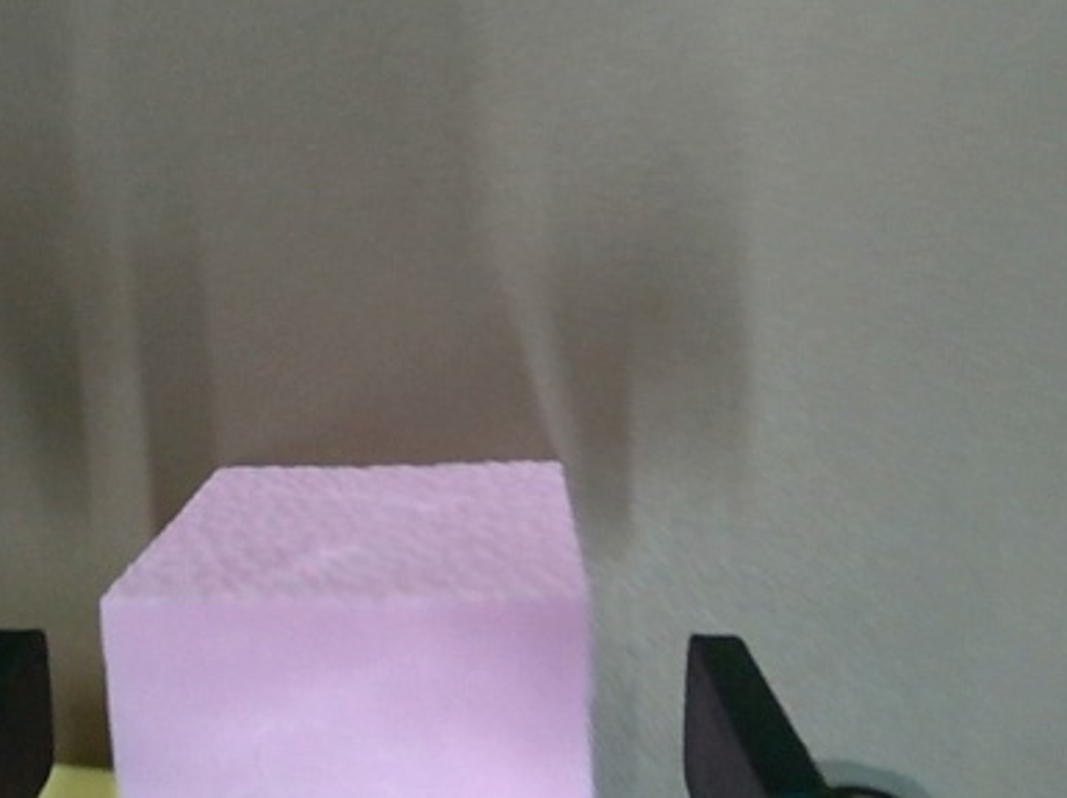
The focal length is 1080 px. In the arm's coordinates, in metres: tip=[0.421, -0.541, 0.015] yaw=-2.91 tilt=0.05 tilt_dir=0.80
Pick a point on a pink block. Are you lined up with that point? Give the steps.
Pink block: at (350, 702)
Spot straight below the gripper: (368, 694)
Offset right in the image ≈ 0.001 m
Offset up in the image ≈ 0.015 m
Image right, in the arm's axes = (cos(yaw), sin(yaw)) = (cos(-2.91), sin(-2.91)) = (-0.973, -0.230)
Image up, in the arm's axes = (-sin(yaw), cos(yaw)) = (0.230, -0.973)
Move = offset right × image right + offset up × image up = 0.001 × (-0.973, -0.230) + 0.015 × (0.230, -0.973) = (0.002, -0.015) m
Goal = tip + move = (0.421, -0.541) + (0.002, -0.015) = (0.423, -0.556) m
Distance to move = √(0.002² + (-0.015)²) = 0.015 m
Lined up (within 0.02 m)? 0.015 < 0.02, so yes
